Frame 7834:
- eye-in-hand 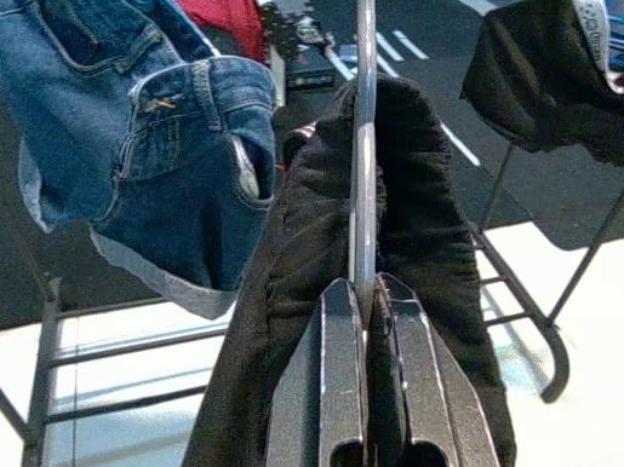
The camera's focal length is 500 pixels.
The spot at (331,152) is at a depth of 155 mm.
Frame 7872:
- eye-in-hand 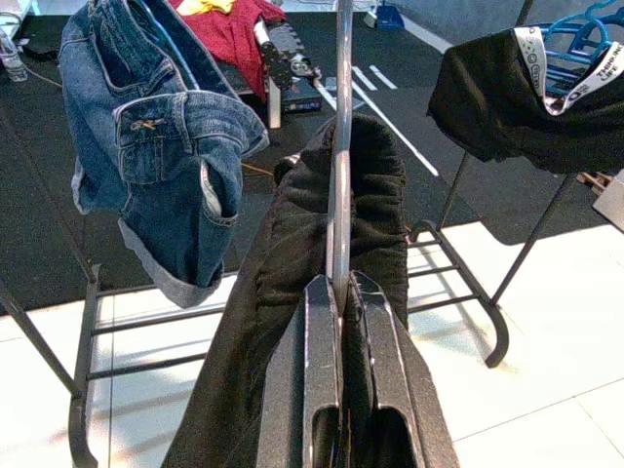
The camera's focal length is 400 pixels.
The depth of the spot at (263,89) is 1395 mm.
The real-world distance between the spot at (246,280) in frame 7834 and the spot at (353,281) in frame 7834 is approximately 47 mm.
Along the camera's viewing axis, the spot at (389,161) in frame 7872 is 151 mm out.
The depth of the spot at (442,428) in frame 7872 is 64 mm.
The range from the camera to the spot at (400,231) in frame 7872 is 157 mm.
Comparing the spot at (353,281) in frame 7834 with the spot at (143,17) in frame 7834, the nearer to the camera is the spot at (353,281) in frame 7834.
